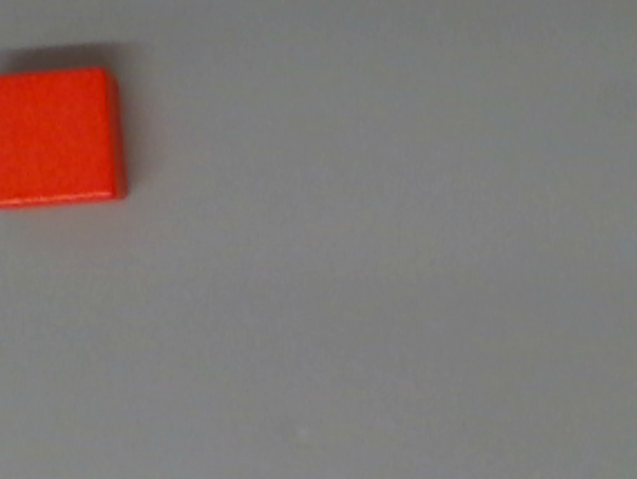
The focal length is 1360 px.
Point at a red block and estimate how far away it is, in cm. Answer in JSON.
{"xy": [45, 124], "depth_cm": 45.9}
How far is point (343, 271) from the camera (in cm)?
47.5
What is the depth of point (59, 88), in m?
0.459
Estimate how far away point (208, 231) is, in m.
0.478
